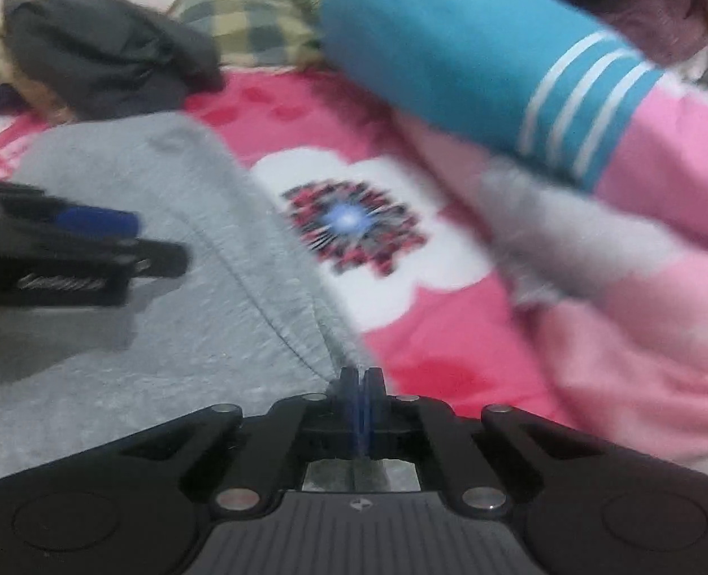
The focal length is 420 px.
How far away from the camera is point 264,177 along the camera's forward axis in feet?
1.193

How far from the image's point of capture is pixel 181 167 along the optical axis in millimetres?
308

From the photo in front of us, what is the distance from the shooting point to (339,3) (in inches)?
17.44

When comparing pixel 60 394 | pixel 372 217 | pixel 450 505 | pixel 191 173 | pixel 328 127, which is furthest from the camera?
pixel 328 127

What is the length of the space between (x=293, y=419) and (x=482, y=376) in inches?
8.19

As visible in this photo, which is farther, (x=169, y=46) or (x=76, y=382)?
(x=169, y=46)

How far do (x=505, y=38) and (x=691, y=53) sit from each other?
18.71 inches

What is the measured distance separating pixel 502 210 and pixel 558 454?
280 mm

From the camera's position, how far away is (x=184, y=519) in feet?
0.167

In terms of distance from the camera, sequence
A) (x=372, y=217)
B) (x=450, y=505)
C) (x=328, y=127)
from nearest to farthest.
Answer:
(x=450, y=505) → (x=372, y=217) → (x=328, y=127)

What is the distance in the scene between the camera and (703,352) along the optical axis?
0.647ft

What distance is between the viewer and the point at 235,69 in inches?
21.56

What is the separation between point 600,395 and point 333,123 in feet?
1.345

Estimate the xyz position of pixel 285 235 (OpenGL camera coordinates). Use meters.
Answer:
(-0.047, 0.036, -0.287)

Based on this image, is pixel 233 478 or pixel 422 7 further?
pixel 422 7

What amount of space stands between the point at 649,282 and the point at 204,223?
0.299m

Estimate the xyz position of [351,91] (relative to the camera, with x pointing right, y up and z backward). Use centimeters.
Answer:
(-0.4, 28.5, -57.2)

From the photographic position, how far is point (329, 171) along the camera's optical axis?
15.84 inches

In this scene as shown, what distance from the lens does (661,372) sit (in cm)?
21.1

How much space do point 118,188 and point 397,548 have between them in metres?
0.305

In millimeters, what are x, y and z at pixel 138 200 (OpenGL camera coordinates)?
(-153, 61, -270)

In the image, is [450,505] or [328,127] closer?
[450,505]

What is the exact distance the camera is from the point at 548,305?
0.283m
